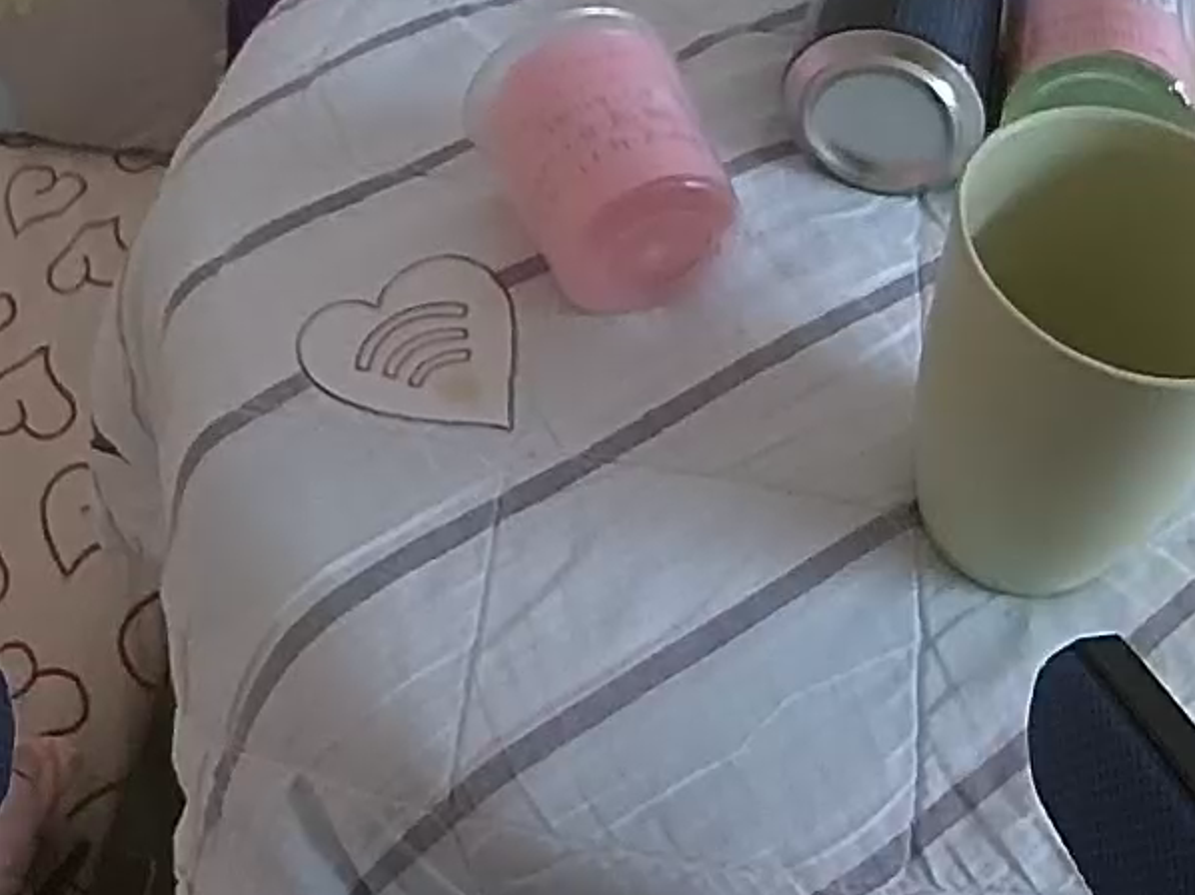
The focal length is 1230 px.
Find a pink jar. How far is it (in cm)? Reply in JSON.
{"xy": [612, 160], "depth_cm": 32.8}
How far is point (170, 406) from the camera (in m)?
0.36
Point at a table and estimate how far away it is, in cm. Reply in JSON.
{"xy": [742, 780], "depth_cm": 26.1}
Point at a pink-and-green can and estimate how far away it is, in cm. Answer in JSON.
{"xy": [1102, 10], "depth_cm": 34.2}
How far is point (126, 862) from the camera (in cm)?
72.5
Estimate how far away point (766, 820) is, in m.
0.26
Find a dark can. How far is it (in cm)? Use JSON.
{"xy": [912, 60], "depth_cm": 34.5}
